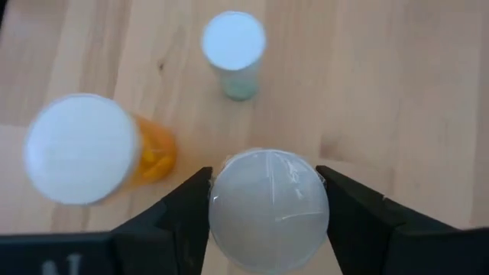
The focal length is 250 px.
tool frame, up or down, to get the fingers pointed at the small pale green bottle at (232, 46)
up
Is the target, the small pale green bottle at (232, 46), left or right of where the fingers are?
left
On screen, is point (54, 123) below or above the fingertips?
above
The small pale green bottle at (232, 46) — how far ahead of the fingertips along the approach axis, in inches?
0.2 in
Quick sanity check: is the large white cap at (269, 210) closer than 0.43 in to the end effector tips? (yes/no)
no
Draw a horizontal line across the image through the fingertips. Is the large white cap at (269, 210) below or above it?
below
